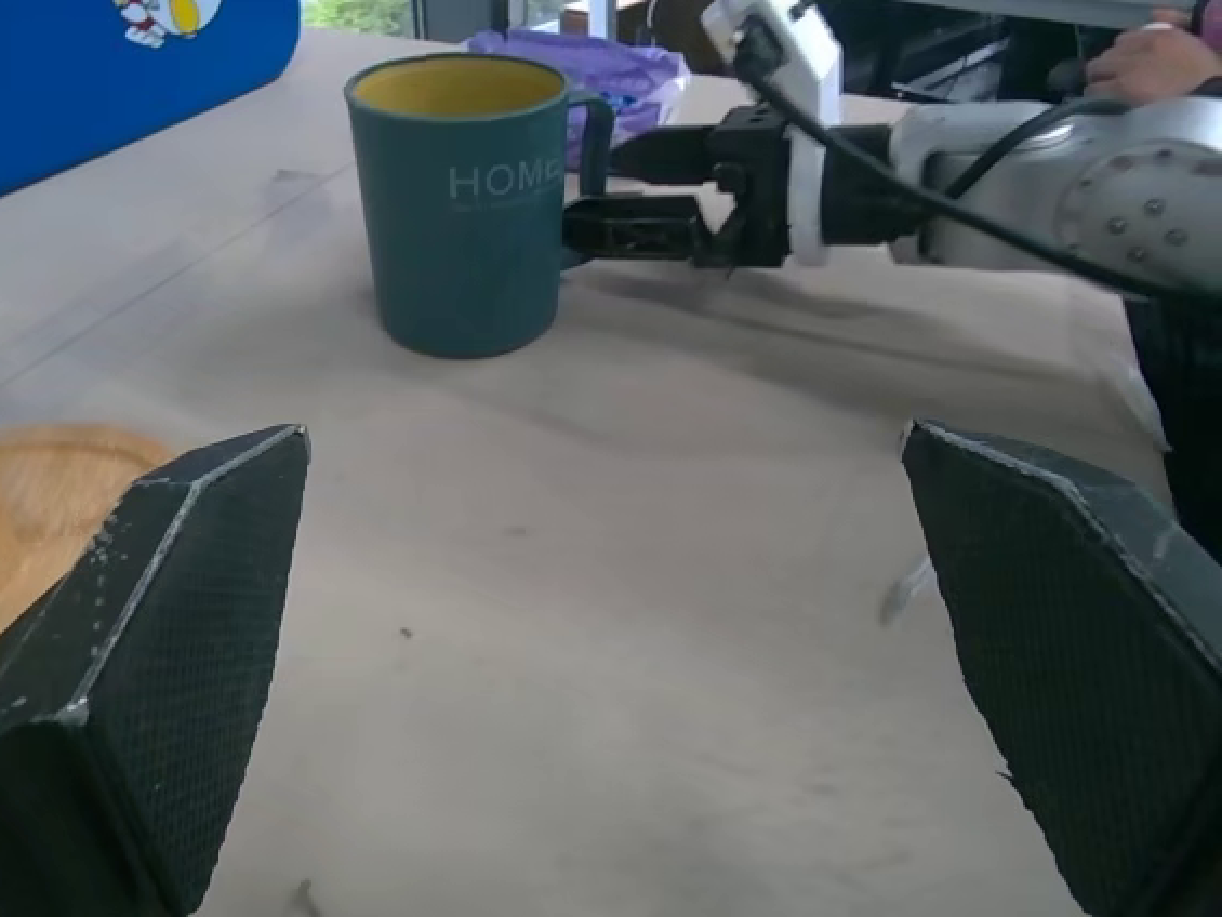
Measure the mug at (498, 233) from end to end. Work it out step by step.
True size ≈ 11.9 cm
Opposite edges: (471, 55), (516, 346)
Size in the image = √((516 − 471)² + (346 − 55)²) = 294 px
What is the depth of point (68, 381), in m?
0.312
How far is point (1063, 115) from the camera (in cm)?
27.8
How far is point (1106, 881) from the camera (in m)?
0.066
